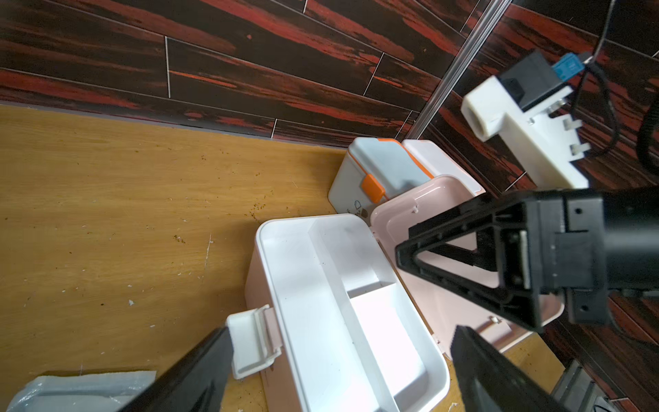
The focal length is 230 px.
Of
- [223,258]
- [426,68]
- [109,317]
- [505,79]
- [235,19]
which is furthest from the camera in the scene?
[426,68]

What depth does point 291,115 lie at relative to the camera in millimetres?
606

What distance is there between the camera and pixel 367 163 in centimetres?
42.8

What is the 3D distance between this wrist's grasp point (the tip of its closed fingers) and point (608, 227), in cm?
16.2

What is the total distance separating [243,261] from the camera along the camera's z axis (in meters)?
0.36

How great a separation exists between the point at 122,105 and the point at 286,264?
1.519ft

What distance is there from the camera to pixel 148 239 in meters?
0.33

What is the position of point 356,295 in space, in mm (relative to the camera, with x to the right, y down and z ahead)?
(23, 97, 274)

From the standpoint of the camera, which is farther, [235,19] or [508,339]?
[235,19]

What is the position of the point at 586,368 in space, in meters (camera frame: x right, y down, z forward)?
(0.572, 0.343, 0.528)

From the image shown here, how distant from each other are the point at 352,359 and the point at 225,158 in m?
0.44

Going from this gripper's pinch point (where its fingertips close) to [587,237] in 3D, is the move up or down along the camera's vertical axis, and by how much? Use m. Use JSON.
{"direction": "up", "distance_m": 0.036}

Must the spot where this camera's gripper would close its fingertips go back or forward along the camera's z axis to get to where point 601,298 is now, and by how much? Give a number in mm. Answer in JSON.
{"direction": "forward", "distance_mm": 26}

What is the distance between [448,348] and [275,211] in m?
0.41

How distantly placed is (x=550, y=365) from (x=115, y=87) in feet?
3.31

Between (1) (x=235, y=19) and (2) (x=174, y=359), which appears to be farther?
(1) (x=235, y=19)

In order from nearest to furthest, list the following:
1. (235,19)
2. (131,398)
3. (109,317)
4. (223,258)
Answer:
(131,398) < (109,317) < (223,258) < (235,19)

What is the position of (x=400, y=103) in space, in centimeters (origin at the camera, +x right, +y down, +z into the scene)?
(20.5, -31.9, 74.9)

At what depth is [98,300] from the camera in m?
0.26

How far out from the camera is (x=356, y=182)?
0.45 metres

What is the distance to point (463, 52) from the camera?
0.69m

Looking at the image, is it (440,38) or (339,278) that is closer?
(339,278)

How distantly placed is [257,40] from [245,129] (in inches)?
7.50

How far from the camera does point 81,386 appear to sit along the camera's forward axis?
0.22 meters

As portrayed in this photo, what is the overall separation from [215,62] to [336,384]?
53.6 centimetres

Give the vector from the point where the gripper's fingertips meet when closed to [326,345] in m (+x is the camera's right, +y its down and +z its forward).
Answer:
(-0.011, 0.075, 0.130)

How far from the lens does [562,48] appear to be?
520 millimetres
